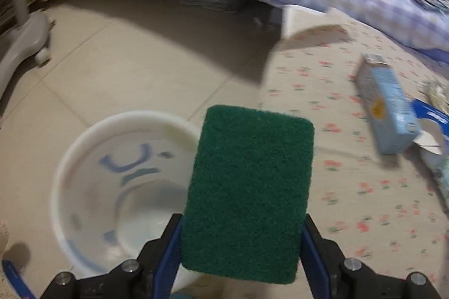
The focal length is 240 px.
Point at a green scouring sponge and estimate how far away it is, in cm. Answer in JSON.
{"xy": [250, 191], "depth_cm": 10.5}
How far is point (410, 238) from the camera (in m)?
0.200
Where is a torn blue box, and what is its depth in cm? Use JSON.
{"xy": [439, 120], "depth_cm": 21.8}
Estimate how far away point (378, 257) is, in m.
0.189
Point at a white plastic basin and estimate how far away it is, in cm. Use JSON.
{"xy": [95, 184], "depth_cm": 26.1}
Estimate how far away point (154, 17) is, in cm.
76.4
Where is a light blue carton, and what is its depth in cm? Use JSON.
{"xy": [385, 110], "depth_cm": 21.6}
